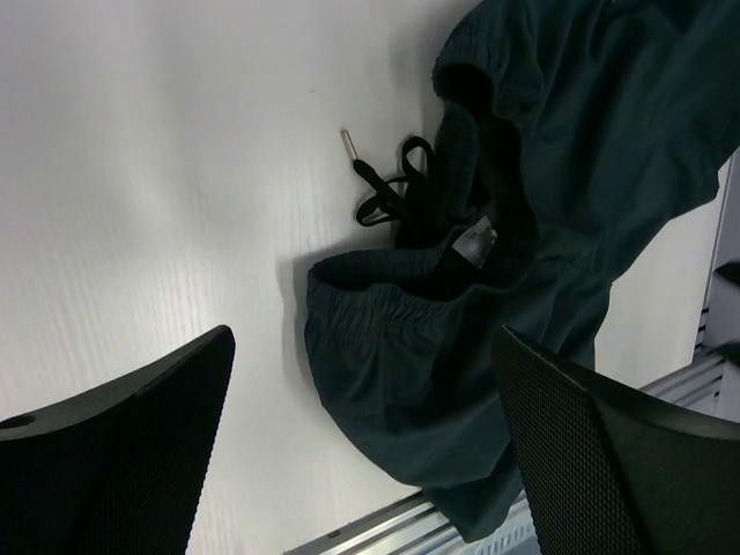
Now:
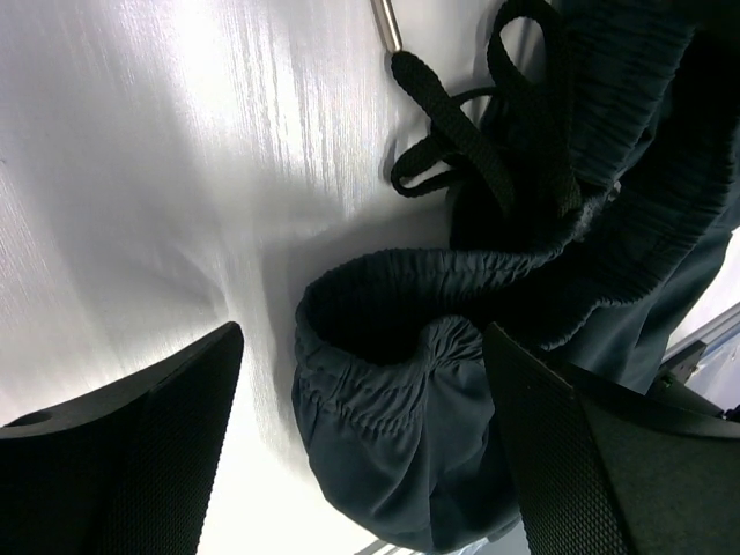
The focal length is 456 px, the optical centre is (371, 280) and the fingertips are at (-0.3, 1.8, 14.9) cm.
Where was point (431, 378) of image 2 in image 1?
[384, 330]
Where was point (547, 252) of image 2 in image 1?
[437, 251]
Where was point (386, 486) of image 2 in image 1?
[355, 378]
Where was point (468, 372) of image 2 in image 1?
[409, 334]
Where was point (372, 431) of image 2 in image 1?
[346, 343]
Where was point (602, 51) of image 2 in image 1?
[452, 157]
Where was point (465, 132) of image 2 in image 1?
[390, 195]
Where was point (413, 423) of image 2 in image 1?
[370, 339]
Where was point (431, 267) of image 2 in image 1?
[378, 260]
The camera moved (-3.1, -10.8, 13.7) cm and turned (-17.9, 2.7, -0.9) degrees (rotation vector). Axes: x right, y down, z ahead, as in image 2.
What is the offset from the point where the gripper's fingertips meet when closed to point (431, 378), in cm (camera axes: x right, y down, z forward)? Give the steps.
In image 1: (384, 330)
Lens distortion: small
Without the rotation = (384, 330) rotated by (17.9, -2.7, 0.9) degrees = (363, 186)
Disparity in y = 186 - 378 = -192 px
Pixels from centre = 186 - 280 = -94 px
Depth = (focal length × move down - pixels from centre × move ahead) / disparity = (456 × (-10.8) - (-94) × 13.7) / (-192) = (-4924.8 - (-1287.8)) / (-192) = -3637 / (-192) = 18.9 cm
Right of the camera = (x - centre x) × depth / focal length = (431 - 371) × 18.9 / 456 = 2.5 cm
Down from the camera = (y - centre y) × depth / focal length = (378 - 280) × 18.9 / 456 = 4.1 cm
Offset = (right, down, depth) - fingertips = (2.5, 4.1, 18.9) - (-0.3, 1.8, 14.9) = (2.8, 2.3, 4.0) cm
Between the fingers? no
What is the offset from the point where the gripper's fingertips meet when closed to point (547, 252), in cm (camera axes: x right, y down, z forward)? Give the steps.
In image 1: (437, 251)
Lens distortion: small
Without the rotation = (437, 251) rotated by (17.9, -2.7, 0.9) degrees = (421, 102)
Disparity in y = 102 - 252 = -150 px
Pixels from centre = 102 - 280 = -178 px
Depth = (focal length × move down - pixels from centre × move ahead) / disparity = (456 × (-10.8) - (-178) × 13.7) / (-150) = (-4924.8 - (-2438.6)) / (-150) = -2486.2 / (-150) = 16.6 cm
Right of the camera = (x - centre x) × depth / focal length = (547 - 371) × 16.6 / 456 = 6.4 cm
Down from the camera = (y - centre y) × depth / focal length = (252 - 280) × 16.6 / 456 = -1.0 cm
Offset = (right, down, depth) - fingertips = (6.4, -1.0, 16.6) - (-0.3, 1.8, 14.9) = (6.7, -2.8, 1.7) cm
Between the fingers? no
